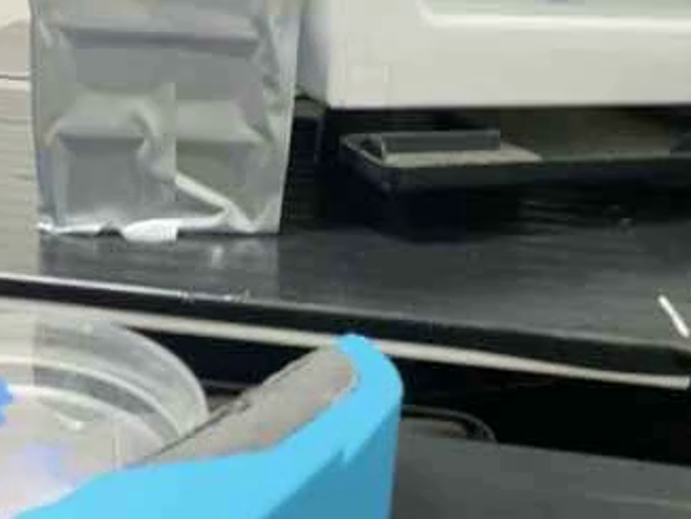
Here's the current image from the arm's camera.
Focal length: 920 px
Prompt: camera to pixel (630, 376) distance pls
I need it in centimeters. Number only.
Response: 27.7

Prompt: Of pixel (592, 157) and pixel (170, 291), which lies nearer to the camera?
Response: pixel (170, 291)

Prompt: camera to pixel (672, 280) distance pls
I need it in centimeters. Number only.
Response: 32.1

